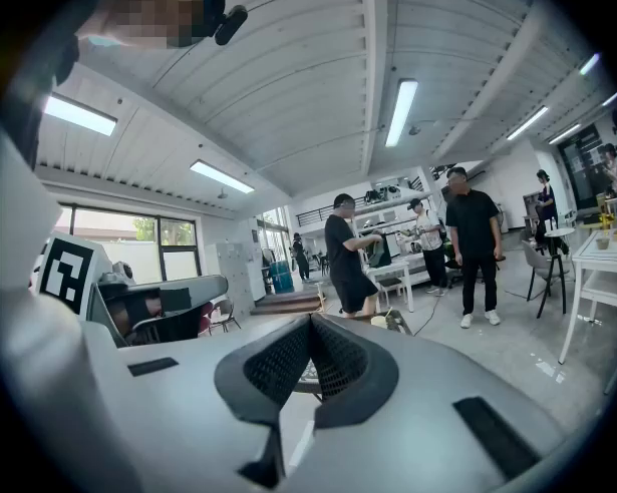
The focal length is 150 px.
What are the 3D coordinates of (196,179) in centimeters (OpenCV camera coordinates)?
(-202.1, -117.5, 222.3)

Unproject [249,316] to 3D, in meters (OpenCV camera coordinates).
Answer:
(-1.397, 1.646, 3.287)

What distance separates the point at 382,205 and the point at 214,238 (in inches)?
156.08

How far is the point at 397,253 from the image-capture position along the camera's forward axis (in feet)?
8.012

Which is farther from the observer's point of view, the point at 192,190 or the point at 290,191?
the point at 290,191

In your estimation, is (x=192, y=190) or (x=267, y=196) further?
(x=267, y=196)

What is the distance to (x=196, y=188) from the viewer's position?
2490 mm

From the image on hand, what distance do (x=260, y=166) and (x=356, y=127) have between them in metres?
1.690

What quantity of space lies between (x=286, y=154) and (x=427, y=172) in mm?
3217

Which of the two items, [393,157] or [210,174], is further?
[393,157]

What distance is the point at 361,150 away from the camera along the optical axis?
243.8cm

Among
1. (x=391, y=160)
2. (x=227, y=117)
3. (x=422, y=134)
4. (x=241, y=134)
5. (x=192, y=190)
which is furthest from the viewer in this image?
(x=391, y=160)

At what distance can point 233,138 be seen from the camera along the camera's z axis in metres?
1.621

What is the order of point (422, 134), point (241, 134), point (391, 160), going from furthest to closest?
point (391, 160)
point (422, 134)
point (241, 134)

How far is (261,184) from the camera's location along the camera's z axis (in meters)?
3.083

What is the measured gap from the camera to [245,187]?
2285mm

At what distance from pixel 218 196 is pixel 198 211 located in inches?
48.90

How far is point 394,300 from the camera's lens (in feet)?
7.908

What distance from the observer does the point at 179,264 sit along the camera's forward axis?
2.789 meters

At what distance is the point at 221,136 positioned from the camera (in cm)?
150.7

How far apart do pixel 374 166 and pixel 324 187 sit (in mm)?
1313

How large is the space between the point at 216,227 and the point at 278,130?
2.896 meters

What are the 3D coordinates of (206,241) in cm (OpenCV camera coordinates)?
(-240.8, -9.2, 319.4)
